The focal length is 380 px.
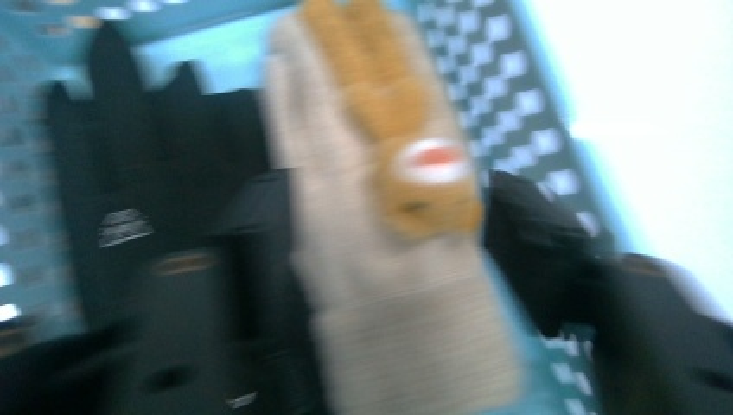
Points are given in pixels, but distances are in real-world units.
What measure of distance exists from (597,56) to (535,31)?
120mm

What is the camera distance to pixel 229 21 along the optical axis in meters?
0.201

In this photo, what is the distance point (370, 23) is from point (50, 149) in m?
0.153

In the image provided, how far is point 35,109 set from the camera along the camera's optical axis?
0.172 m

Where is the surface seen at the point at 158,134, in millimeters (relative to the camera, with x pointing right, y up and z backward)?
(-90, 32, -161)

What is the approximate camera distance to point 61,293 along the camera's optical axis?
154 mm

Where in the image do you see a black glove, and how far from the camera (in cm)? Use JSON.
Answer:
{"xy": [147, 173], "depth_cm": 15.7}

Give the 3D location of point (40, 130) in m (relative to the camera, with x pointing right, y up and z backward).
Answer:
(-0.149, 0.035, -0.171)

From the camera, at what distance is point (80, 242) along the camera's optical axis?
0.506ft

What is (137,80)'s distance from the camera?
0.168 meters

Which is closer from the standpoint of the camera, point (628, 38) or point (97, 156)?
point (97, 156)

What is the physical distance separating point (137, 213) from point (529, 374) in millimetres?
189

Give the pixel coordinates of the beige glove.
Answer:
(381, 286)

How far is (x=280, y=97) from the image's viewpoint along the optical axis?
0.168 meters

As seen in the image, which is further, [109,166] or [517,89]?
[109,166]

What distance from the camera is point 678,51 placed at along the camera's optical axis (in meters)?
0.210

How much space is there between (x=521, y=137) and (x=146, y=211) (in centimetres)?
15.3

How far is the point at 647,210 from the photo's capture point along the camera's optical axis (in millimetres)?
195

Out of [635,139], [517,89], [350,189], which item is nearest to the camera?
[517,89]
